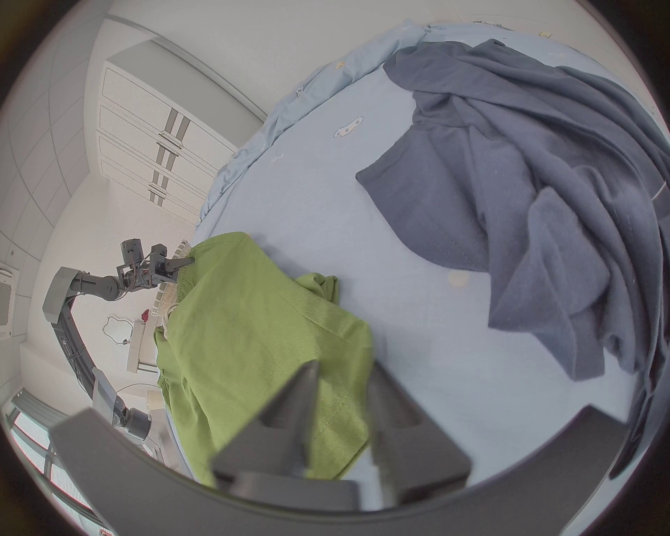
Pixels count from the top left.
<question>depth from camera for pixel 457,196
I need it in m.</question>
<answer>It's roughly 0.074 m from the lens.</answer>
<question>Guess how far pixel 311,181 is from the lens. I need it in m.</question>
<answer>0.207 m, roughly.</answer>
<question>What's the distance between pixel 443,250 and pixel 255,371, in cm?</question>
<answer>I'd say 13.5 cm.</answer>
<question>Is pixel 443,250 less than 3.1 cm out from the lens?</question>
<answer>Nope</answer>
